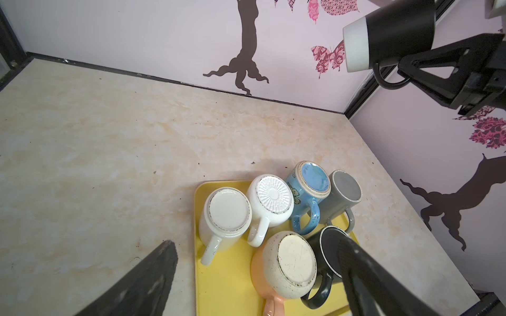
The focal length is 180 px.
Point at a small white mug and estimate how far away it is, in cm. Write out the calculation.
Pixel: (269, 195)
Opposite edges: (252, 210), (292, 209)
Size in the image = √((292 − 252)² + (210 − 209)²) = 40 px
True size ≈ 7.8 cm
Depth = focal length × true size / size in the image = 180 × 7.8 / 40 = 35.1 cm
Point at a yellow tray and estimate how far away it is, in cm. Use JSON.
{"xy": [225, 293], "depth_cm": 29.2}
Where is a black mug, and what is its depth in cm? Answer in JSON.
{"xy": [324, 241], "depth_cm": 30.4}
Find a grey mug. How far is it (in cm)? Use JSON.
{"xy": [345, 195], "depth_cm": 36.2}
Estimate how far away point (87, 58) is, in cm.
50.4
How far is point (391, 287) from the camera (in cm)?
6.5
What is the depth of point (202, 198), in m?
0.37
